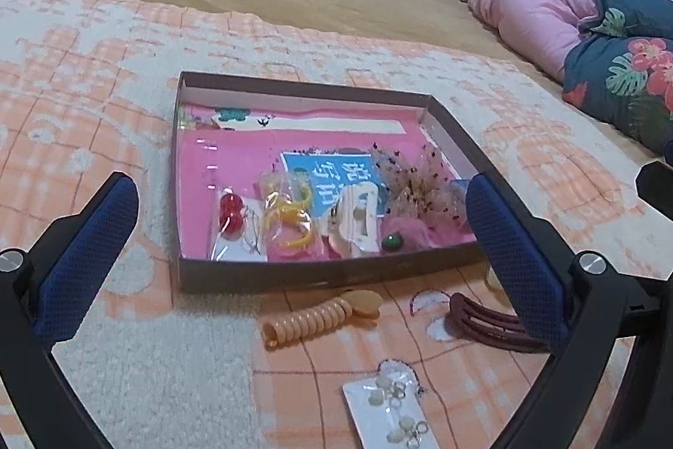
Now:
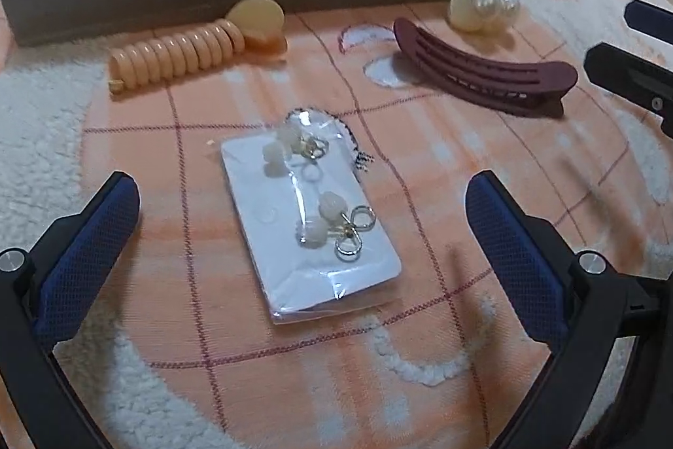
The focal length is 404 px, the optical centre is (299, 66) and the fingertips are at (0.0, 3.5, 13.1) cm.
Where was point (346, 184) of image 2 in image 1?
[414, 409]
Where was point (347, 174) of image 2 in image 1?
[414, 403]
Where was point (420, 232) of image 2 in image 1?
[451, 432]
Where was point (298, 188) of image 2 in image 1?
[389, 413]
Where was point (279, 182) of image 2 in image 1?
[377, 407]
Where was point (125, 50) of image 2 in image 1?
[277, 319]
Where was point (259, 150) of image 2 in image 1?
[366, 390]
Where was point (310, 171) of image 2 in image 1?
[394, 401]
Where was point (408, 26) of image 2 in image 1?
[459, 298]
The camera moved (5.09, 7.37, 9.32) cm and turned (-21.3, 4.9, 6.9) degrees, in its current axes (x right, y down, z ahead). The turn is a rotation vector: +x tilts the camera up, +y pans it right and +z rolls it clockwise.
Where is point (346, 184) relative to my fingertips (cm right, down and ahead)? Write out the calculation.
Match in image 1: (414, 409)
Lens distortion: too large to triangulate
Depth ≈ 12.3 cm
Right of the camera = (x - centre x) × depth / focal length = (346 - 299) × 12.3 / 404 = 1.4 cm
Down from the camera = (y - centre y) × depth / focal length = (184 - 66) × 12.3 / 404 = 3.6 cm
Offset = (right, down, depth) - fingertips = (1.4, 3.6, 12.3) - (0.0, 3.5, 13.1) = (1.4, 0.1, -0.8) cm
Would the fingertips close on that exact spot? yes
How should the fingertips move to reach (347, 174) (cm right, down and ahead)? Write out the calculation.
Match in image 1: (414, 403)
Lens distortion: too large to triangulate
Depth ≈ 12.7 cm
Right of the camera = (x - centre x) × depth / focal length = (347 - 299) × 12.7 / 404 = 1.5 cm
Down from the camera = (y - centre y) × depth / focal length = (174 - 66) × 12.7 / 404 = 3.4 cm
Offset = (right, down, depth) - fingertips = (1.5, 3.4, 12.7) - (0.0, 3.5, 13.1) = (1.5, -0.1, -0.4) cm
Would the fingertips close on that exact spot? yes
